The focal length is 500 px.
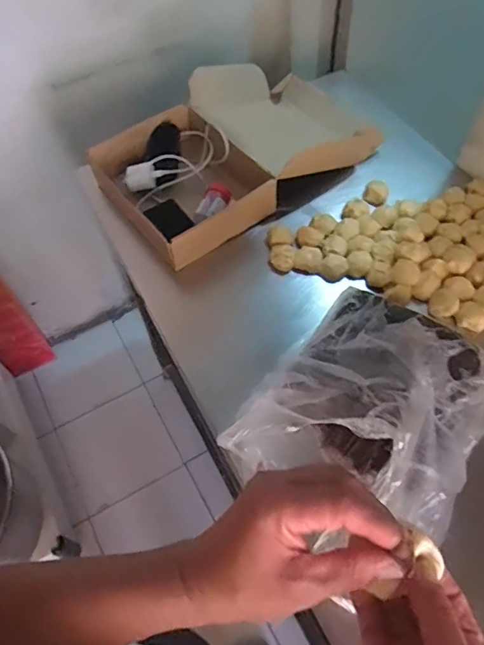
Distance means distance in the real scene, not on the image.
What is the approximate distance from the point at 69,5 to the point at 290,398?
3.134 ft

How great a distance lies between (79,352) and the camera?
5.524 ft

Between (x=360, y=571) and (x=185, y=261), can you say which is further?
(x=185, y=261)

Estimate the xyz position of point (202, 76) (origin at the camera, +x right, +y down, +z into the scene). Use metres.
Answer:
(-0.072, -0.445, 0.899)

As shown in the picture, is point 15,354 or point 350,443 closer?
point 350,443

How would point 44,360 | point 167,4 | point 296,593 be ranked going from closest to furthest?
point 296,593 < point 167,4 < point 44,360

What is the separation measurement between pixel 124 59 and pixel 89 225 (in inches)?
18.72

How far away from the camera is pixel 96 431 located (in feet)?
4.955

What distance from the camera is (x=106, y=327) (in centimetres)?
168.6

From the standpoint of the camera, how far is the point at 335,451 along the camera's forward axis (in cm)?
62.3

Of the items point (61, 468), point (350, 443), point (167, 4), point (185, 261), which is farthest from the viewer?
point (61, 468)

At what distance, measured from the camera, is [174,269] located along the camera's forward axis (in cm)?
78.5

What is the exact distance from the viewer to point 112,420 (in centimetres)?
151.9

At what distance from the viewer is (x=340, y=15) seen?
3.876ft

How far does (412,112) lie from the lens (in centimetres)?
117.7

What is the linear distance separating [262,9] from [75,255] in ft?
2.717

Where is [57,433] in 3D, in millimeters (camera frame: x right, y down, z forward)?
(-560, 337, 1510)

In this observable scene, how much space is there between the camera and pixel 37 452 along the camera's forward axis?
4.146ft

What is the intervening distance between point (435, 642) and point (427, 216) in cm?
65.6

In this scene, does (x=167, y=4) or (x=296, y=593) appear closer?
(x=296, y=593)

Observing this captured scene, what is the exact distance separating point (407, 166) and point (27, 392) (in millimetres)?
1339

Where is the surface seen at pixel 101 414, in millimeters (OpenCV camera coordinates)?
(-432, 283, 1535)

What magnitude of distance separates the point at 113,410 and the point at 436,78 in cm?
124.3
